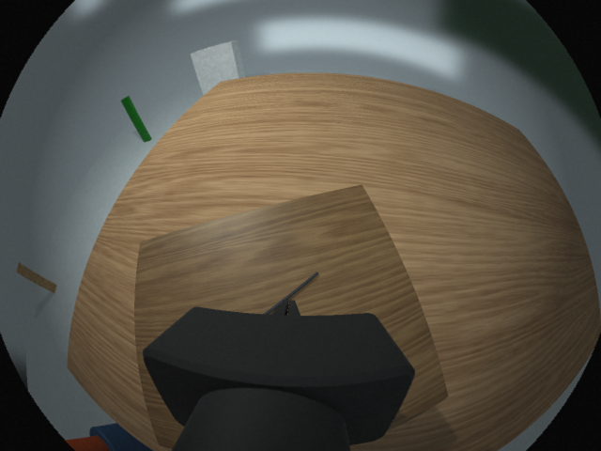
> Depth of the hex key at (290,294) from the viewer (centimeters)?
Roughly 20.1 centimeters.
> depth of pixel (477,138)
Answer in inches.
Roughly 14.6 inches.
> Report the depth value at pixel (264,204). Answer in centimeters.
Roughly 27.0 centimeters.
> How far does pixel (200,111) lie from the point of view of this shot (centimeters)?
Roughly 47.9 centimeters.
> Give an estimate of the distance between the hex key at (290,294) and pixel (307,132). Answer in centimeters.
Roughly 30.0 centimeters.
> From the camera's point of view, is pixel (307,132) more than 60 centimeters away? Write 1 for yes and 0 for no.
0
